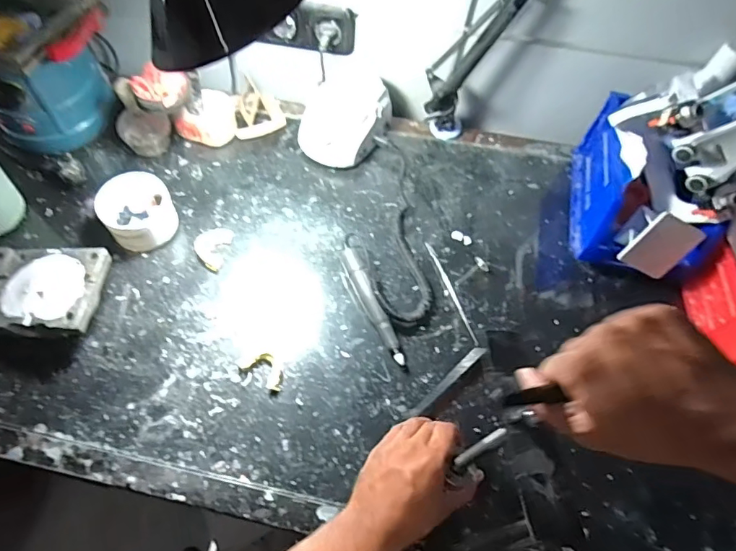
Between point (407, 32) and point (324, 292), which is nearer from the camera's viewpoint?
point (324, 292)

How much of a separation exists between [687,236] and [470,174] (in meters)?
0.29

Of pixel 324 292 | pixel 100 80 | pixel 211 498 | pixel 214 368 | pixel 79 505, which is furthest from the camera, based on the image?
pixel 79 505

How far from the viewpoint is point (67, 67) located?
653 mm

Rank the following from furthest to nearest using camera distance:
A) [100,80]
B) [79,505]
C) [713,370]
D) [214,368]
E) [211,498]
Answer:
[79,505], [100,80], [214,368], [211,498], [713,370]

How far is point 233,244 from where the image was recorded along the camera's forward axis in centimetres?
66.4

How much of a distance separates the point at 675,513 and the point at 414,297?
1.185 feet

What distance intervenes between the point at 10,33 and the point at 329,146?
45.8 centimetres

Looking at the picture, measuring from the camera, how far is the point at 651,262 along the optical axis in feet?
2.03

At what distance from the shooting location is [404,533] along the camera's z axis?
1.439ft

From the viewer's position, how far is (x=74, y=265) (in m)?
0.57

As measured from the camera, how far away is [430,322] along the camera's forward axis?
0.64m

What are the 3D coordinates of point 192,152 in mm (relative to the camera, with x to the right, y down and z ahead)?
(-278, -194, 739)

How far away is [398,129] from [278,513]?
0.59 metres

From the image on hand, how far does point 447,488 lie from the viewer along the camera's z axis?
0.47 meters

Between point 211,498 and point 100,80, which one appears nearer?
point 211,498

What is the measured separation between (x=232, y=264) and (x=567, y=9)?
55.4 centimetres

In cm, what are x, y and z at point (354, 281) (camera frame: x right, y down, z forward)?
(-2.0, 0.8, 63.7)

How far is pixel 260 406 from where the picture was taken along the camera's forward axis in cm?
56.3

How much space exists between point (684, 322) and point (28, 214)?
773 mm

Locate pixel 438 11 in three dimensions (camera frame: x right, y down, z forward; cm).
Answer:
(9.8, -37.6, 70.2)

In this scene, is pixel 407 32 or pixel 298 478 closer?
pixel 298 478

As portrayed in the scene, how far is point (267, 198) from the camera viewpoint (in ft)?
2.32
